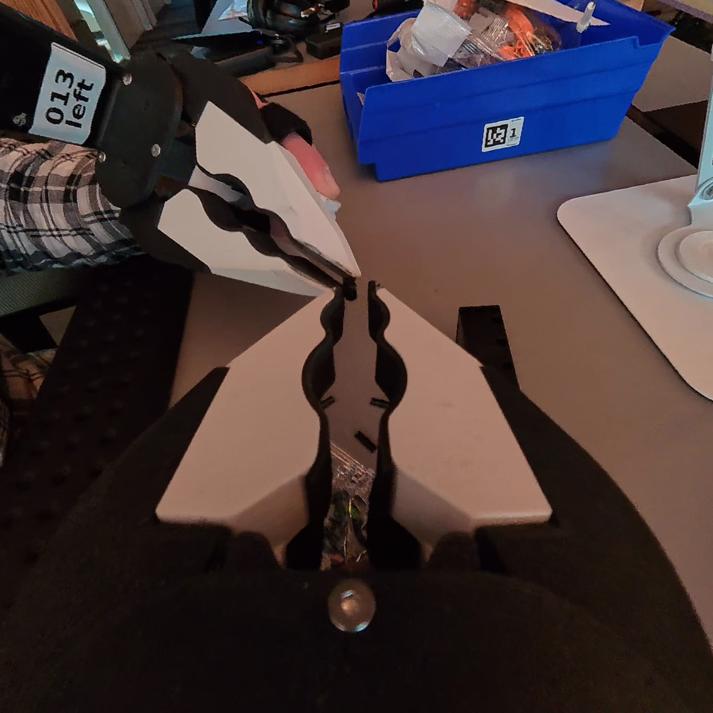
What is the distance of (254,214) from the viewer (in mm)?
214

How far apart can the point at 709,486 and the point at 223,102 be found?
0.311 meters

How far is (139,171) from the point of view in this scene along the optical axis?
0.184 m

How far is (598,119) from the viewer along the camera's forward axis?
39.8 centimetres

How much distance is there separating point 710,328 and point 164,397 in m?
0.387

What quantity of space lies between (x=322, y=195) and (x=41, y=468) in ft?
0.807

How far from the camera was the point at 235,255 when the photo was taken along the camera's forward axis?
167mm

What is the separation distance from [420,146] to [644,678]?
0.436 m

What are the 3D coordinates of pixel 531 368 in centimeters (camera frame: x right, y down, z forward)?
(12.1, 0.6, 27.6)

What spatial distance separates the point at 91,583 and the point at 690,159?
558mm

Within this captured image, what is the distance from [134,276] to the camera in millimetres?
362

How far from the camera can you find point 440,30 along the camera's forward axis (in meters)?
0.348

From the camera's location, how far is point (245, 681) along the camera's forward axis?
1.81 inches

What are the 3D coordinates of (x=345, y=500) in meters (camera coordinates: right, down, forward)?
(-0.006, 0.078, 0.230)

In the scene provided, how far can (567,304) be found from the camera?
304 millimetres

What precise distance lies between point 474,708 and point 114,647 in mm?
40

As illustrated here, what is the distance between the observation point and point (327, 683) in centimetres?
4.6

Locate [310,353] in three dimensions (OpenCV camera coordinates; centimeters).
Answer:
(-1.1, -0.1, 9.9)
